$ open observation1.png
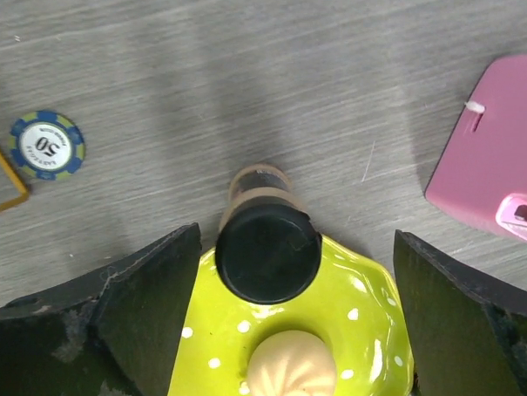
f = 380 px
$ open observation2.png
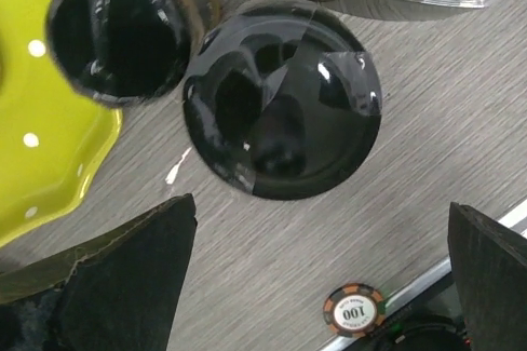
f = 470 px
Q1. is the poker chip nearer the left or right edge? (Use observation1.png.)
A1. Left

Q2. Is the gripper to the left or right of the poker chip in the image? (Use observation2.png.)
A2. Left

